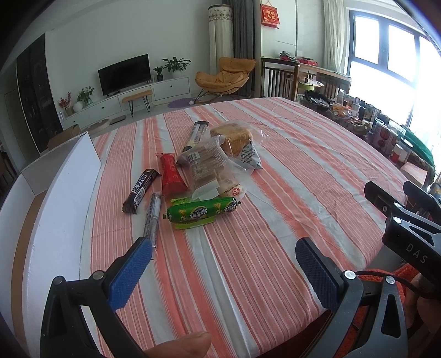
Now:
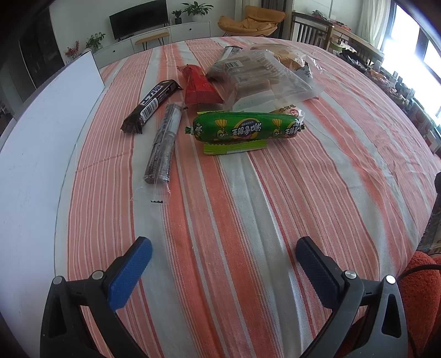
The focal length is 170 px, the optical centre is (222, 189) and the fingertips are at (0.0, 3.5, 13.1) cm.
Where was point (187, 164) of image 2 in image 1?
[166, 237]
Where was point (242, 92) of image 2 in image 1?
[197, 183]
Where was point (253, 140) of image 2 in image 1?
[205, 218]
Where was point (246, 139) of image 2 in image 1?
[200, 218]
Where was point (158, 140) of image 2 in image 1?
[147, 221]
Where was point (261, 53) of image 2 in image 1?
[213, 142]
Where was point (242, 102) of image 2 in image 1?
[197, 192]
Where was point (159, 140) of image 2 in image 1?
[148, 221]
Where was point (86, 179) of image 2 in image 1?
[100, 243]
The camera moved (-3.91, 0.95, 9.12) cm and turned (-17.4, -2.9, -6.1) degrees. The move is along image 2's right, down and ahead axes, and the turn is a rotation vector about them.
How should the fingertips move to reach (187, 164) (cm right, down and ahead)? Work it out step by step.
Same point in image 1: (166, 237)
Lens distortion: too large to triangulate
Depth ≈ 14.3 cm
Right of the camera = (x − centre x) × depth / focal length = (187 − 222) × 14.3 / 170 = -2.9 cm
Down from the camera = (y − centre y) × depth / focal length = (164 − 189) × 14.3 / 170 = -2.1 cm
Offset = (right, down, depth) − fingertips = (-2.9, -2.1, 14.3) − (0.0, 3.5, 13.1) = (-2.9, -5.6, 1.2) cm
Between the fingers? no
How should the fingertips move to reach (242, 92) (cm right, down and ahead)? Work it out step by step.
Same point in image 1: (197, 183)
Lens distortion: too large to triangulate
Depth ≈ 15.0 cm
Right of the camera ≈ 2.0 cm
Down from the camera ≈ -9.8 cm
Offset = (right, down, depth) − fingertips = (2.0, -9.8, 15.0) − (0.0, 3.5, 13.1) = (2.0, -13.3, 1.9) cm
Between the fingers? no
